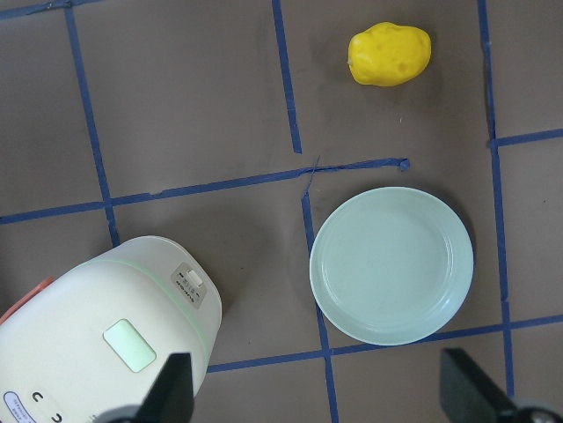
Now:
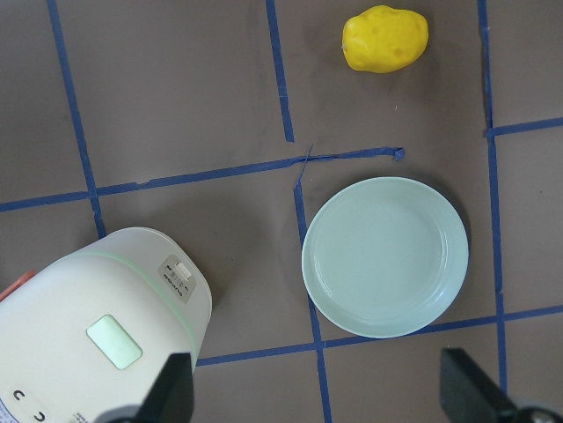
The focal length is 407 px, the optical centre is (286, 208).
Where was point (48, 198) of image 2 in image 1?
[65, 208]
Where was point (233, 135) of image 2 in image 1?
[243, 147]
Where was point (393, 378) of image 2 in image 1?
[400, 386]
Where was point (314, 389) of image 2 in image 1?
[322, 397]
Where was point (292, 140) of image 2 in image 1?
[300, 151]
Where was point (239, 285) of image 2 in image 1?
[248, 293]
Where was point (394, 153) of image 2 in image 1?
[399, 164]
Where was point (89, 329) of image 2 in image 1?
[105, 333]
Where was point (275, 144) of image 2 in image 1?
[283, 156]
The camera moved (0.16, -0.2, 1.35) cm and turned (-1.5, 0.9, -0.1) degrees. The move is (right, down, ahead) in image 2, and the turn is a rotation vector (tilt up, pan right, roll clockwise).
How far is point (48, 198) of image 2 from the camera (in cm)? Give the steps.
In image 1: (65, 208)
Lens distortion: small
Without the rotation = (65, 208) rotated by (1.5, -0.9, 0.1) degrees = (57, 197)
Shift in x = 57 - 48 = 9 px, too small to triangulate
Depth ≈ 48.8 cm
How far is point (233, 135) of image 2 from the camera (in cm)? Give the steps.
In image 1: (243, 147)
Lens distortion: small
Without the rotation = (243, 147) rotated by (1.5, -0.9, 0.1) degrees = (236, 136)
Shift in x = 236 - 233 = 3 px, too small to triangulate
Depth ≈ 47.8 cm
